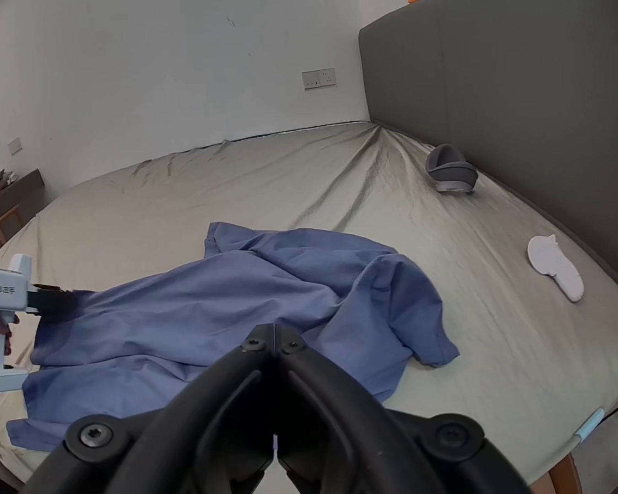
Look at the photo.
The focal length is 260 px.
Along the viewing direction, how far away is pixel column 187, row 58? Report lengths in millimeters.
Depth: 982 mm.
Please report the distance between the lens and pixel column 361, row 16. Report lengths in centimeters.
Pixel column 361, row 16 sits about 96.9 cm away.
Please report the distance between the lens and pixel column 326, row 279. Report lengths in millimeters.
It's roughly 307 mm from the lens.
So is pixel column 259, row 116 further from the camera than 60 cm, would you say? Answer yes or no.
yes
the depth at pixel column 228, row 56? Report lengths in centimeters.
It's roughly 102.2 cm from the lens.
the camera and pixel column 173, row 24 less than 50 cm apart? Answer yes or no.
no
